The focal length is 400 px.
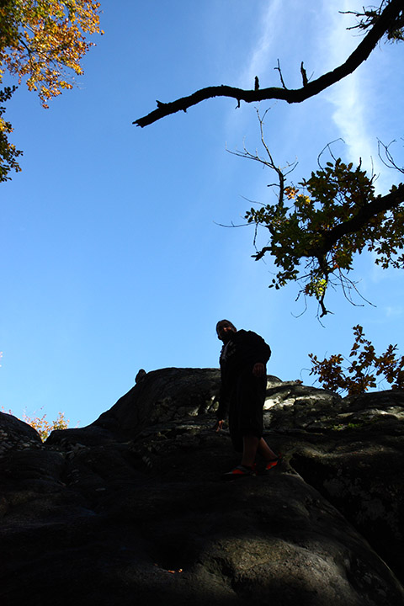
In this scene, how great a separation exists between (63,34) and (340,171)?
41.9 feet

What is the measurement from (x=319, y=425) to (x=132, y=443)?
9.84 feet

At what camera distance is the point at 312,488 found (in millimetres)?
3986

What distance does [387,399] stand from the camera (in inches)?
274

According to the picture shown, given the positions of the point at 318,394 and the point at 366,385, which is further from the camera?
the point at 366,385

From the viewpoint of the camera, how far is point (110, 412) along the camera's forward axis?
10961 mm

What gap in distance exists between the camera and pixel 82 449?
22.1 feet

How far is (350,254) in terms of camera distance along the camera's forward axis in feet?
28.3

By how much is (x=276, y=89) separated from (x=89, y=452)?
5.99m

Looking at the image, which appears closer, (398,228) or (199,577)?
(199,577)

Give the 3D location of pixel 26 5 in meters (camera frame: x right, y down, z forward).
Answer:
(-5.50, -9.33, 12.64)

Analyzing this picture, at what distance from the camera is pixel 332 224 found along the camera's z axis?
7.83 m

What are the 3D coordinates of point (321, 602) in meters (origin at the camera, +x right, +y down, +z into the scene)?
(0.69, 1.72, 2.32)

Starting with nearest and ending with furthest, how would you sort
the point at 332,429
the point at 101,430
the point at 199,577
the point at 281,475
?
the point at 199,577 → the point at 281,475 → the point at 332,429 → the point at 101,430

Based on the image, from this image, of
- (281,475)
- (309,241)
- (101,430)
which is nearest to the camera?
(281,475)

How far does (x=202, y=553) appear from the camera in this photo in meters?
2.73

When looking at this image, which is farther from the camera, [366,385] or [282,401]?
[366,385]

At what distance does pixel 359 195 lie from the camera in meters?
7.40

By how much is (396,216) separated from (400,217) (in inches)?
3.6

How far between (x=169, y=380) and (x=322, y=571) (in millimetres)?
7474

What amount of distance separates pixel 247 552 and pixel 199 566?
37cm

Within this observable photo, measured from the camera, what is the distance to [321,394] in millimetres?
8320

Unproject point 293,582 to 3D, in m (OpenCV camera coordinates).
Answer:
(0.56, 1.70, 2.46)
